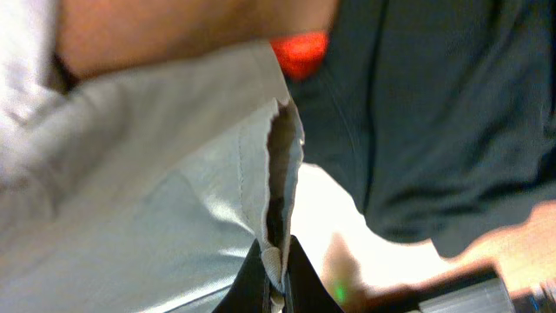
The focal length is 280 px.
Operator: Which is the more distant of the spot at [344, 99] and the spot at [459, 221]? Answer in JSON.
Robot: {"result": "spot at [459, 221]"}
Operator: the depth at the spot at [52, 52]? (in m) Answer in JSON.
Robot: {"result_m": 0.274}
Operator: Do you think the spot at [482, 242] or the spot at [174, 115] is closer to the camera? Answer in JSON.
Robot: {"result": "spot at [174, 115]"}
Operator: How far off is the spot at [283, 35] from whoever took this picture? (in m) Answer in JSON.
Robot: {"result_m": 0.259}
